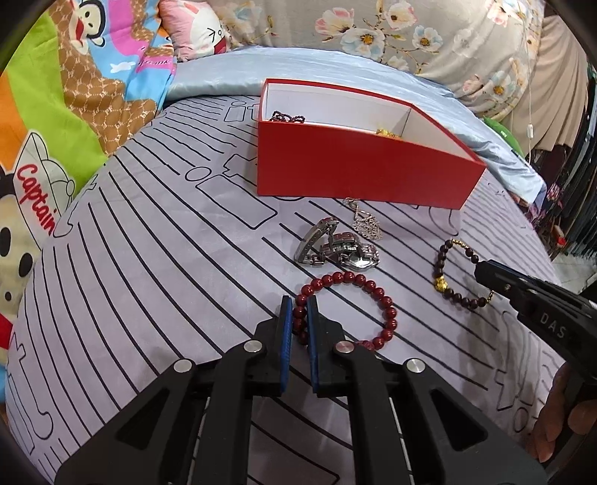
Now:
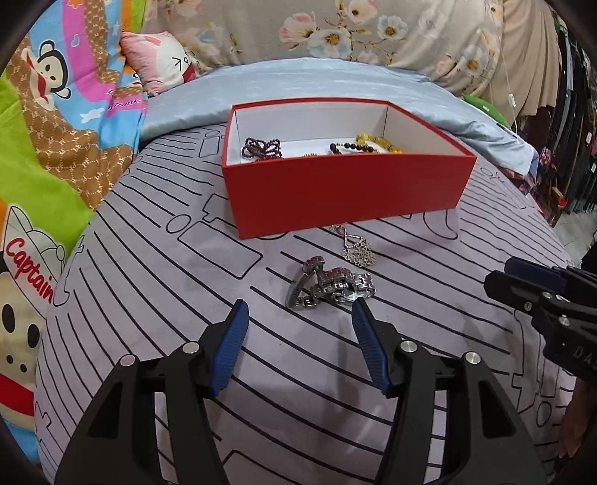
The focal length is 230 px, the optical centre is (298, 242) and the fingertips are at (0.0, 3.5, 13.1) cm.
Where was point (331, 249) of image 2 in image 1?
[342, 219]
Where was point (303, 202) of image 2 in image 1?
[324, 170]
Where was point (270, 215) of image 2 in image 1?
[291, 176]
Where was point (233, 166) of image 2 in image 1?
[269, 123]
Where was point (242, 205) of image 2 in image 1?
[268, 160]
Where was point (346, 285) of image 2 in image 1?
[354, 248]
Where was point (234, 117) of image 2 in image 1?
[266, 88]
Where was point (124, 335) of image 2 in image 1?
[125, 269]
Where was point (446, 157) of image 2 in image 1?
[457, 158]
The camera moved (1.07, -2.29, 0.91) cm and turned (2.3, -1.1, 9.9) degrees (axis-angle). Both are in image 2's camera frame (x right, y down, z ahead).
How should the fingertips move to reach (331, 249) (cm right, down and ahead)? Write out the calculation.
Same point in image 1: (342, 219)
Lens distortion: small
With the camera's turn undone = (342, 219) rotated by (-2.3, 1.1, -9.9) degrees = (343, 221)
Disparity in y = 221 - 249 = -28 px
Pixels from centre = 221 - 242 = -21 px
Depth = (focal length * move down - pixels from centre * move ahead) / disparity = (230 * (-2.29) - (-21) * 0.91) / (-28) = (-526.7 - (-19.11)) / (-28) = -507.59 / (-28) = 18.1 cm
Right of the camera = (x - centre x) * depth / focal length = (331 - 298) * 18.1 / 230 = 2.6 cm
Down from the camera = (y - centre y) * depth / focal length = (249 - 242) * 18.1 / 230 = 0.6 cm
Offset = (right, down, depth) - fingertips = (2.6, 0.6, 18.1) - (0.0, 3.5, 13.1) = (2.6, -2.9, 5.0) cm
If I closed now, would that point be between the fingertips? no
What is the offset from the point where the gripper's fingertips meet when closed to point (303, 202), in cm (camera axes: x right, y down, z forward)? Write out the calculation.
Same point in image 1: (324, 170)
Lens distortion: too large to triangulate
Depth ≈ 16.5 cm
Right of the camera = (x - centre x) * depth / focal length = (303 - 298) * 16.5 / 230 = 0.4 cm
Down from the camera = (y - centre y) * depth / focal length = (202 - 242) * 16.5 / 230 = -2.9 cm
Offset = (right, down, depth) - fingertips = (0.4, -2.9, 16.5) - (0.0, 3.5, 13.1) = (0.4, -6.4, 3.4) cm
If I closed now, would that point be between the fingertips? no
